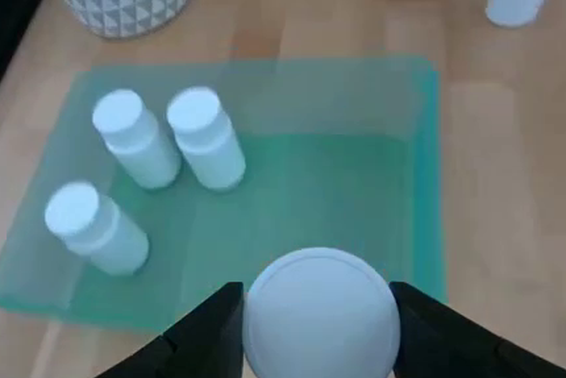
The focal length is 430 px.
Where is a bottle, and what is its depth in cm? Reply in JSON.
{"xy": [96, 229], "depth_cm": 25.6}
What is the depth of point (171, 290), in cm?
29.7
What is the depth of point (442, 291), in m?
0.201
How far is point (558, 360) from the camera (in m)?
0.239
